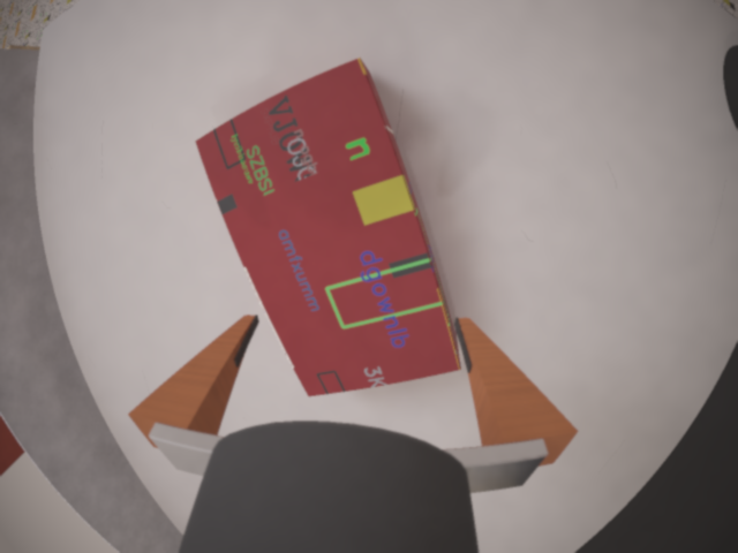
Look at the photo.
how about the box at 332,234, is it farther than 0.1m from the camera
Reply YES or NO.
YES
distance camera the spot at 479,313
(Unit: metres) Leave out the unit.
0.205
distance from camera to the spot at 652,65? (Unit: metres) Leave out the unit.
0.123
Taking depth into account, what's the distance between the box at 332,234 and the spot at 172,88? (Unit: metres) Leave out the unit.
0.171
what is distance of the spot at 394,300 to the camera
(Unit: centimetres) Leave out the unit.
17.5
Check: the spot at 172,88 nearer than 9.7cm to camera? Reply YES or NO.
NO
